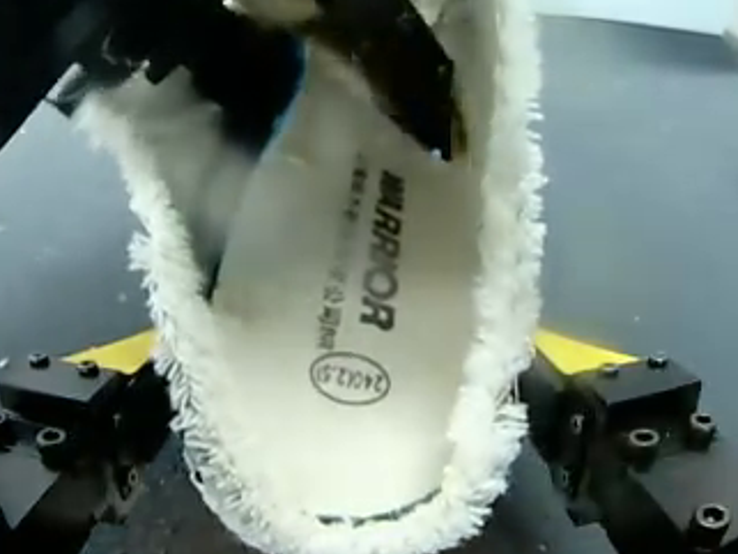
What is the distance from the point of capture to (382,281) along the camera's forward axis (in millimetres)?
118

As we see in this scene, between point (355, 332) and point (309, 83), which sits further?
point (309, 83)

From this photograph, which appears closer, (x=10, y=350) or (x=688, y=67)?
(x=10, y=350)

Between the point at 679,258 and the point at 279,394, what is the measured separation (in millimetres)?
157

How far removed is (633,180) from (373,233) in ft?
0.462

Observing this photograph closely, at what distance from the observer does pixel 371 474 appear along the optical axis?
91 mm

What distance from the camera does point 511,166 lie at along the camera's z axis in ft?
0.304

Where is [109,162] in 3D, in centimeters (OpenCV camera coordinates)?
(-10.9, -4.4, 18.0)

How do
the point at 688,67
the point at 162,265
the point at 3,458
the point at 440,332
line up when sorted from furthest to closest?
1. the point at 688,67
2. the point at 440,332
3. the point at 162,265
4. the point at 3,458

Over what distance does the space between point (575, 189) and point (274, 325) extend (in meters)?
0.141

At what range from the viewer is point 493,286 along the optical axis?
91 millimetres

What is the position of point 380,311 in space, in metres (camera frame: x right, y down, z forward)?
(0.003, 0.008, 0.114)

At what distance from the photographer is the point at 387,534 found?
8.1cm

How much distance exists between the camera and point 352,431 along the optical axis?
0.098 m

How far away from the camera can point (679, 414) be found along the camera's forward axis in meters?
0.071

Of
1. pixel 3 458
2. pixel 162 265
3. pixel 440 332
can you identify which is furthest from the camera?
pixel 440 332

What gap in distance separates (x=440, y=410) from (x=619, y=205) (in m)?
0.132

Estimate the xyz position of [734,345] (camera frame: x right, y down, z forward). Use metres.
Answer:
(0.130, 0.034, 0.139)

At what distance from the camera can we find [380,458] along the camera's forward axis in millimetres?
94

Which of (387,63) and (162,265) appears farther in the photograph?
(387,63)

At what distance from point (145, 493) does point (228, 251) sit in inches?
2.62

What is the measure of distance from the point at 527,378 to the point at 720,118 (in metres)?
0.269

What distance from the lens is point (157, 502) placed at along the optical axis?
10.4 cm
